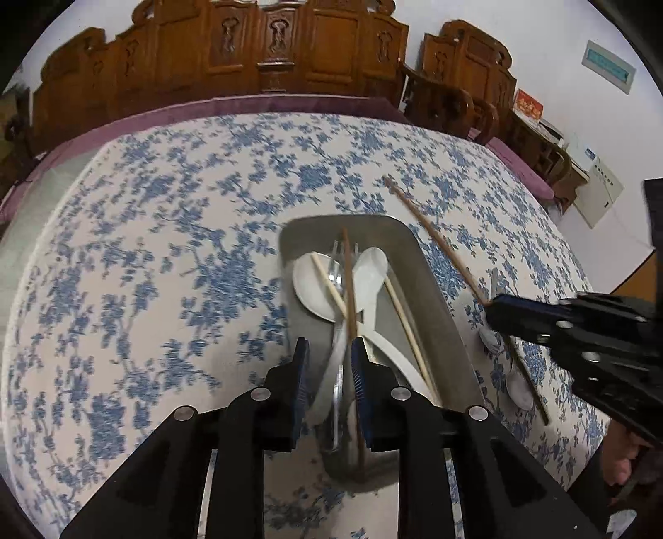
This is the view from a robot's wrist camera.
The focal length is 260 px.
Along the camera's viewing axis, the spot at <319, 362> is 0.197 meters out.
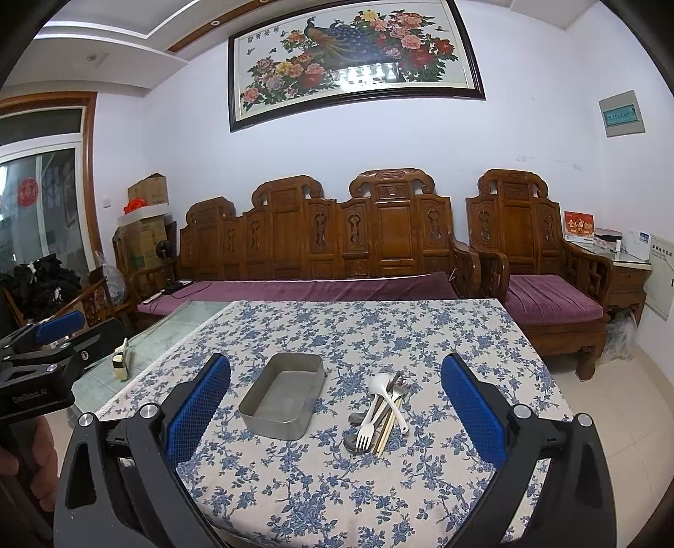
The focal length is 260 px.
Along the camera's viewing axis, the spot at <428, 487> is 0.275 meters out.
